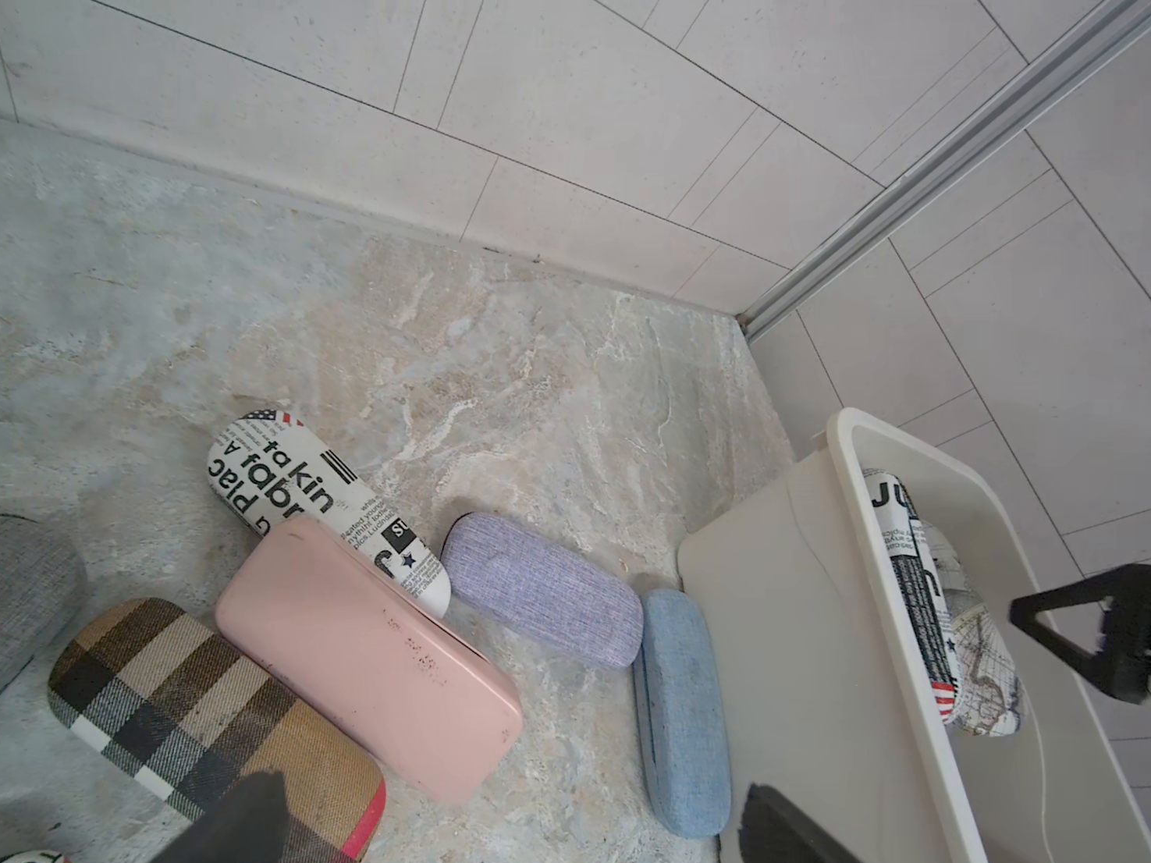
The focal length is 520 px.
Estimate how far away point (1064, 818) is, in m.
0.371
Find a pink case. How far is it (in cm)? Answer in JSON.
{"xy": [366, 658], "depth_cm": 26.5}
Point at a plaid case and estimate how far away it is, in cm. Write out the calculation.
Location: (211, 729)
Edges: (78, 634), (367, 848)
Apparent size = √((367 - 78)² + (848 - 634)²) = 360 px
Real size ≈ 15.7 cm
Depth = focal length × real size / apparent size = 520 × 15.7 / 360 = 22.7 cm
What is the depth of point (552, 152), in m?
0.459
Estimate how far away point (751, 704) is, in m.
0.369
